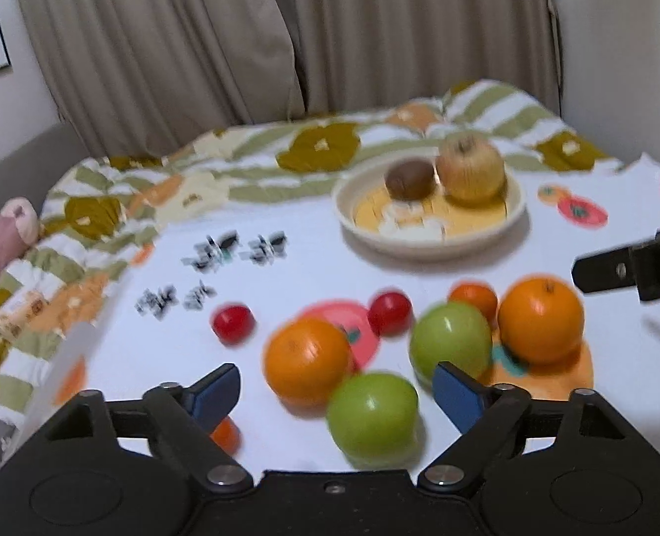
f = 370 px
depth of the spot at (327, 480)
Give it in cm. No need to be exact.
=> 6 centimetres
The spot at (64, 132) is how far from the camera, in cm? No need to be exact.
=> 127 centimetres
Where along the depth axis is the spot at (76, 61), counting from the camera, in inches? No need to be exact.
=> 46 inches
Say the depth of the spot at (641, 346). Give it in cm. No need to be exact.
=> 20 centimetres
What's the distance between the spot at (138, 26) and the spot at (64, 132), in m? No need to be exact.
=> 0.59 metres
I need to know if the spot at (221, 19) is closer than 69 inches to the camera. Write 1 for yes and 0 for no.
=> 1
